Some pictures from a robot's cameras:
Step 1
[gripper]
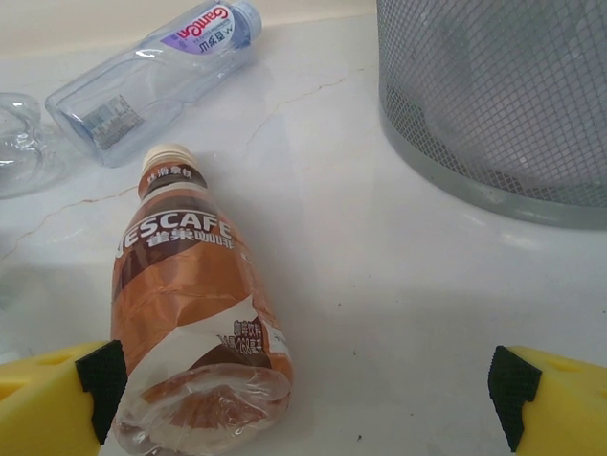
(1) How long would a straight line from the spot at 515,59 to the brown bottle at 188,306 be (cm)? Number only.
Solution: 14.6
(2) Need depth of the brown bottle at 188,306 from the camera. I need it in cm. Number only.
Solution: 11.6
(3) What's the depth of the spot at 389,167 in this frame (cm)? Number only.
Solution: 22.8
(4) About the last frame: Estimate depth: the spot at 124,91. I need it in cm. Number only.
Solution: 26.1
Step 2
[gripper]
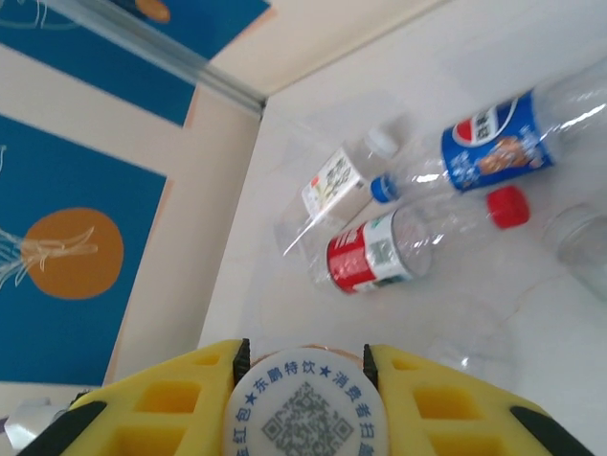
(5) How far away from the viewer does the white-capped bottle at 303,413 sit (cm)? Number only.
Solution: 6.8
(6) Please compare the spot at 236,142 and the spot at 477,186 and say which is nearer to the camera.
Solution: spot at 477,186
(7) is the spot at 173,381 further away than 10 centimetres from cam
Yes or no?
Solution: no
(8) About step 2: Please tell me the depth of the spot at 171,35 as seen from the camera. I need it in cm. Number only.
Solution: 70.8
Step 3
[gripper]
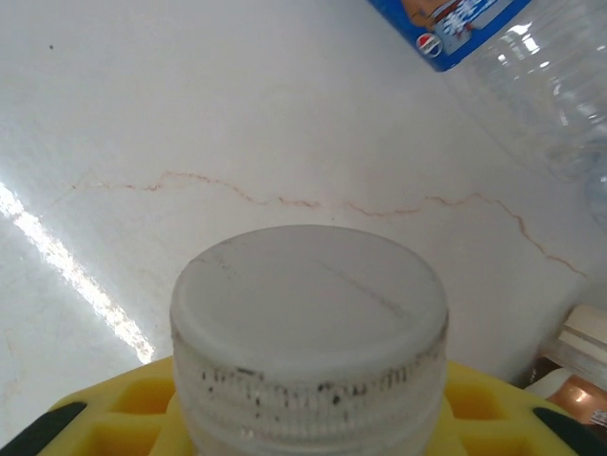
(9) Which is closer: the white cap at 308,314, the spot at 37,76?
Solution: white cap at 308,314
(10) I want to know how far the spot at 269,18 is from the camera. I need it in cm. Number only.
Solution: 13.9
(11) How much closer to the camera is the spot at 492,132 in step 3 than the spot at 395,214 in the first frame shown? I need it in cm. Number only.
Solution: 4.8
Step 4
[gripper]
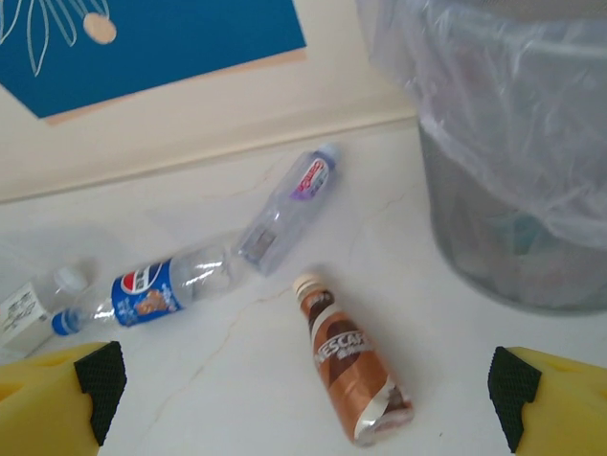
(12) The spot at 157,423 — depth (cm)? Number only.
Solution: 38.4
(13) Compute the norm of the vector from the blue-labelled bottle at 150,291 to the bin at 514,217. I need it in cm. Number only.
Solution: 35.8
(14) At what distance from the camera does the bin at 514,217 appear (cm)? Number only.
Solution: 23.9
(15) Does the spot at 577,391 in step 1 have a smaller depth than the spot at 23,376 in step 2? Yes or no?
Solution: yes
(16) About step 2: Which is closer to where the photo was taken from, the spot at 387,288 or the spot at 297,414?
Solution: spot at 297,414
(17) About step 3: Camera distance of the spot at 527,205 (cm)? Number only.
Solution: 16.6
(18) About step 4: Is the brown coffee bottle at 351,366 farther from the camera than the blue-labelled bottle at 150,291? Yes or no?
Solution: no
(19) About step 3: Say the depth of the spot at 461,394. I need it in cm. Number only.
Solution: 7.2
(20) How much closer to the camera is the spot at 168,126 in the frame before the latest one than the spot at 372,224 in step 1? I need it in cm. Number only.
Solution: 5.6
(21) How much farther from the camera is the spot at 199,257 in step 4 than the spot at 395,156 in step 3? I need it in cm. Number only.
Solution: 26.6
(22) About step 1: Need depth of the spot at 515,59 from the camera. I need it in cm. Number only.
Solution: 13.9
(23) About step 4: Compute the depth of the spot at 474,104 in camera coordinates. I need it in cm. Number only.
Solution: 16.9
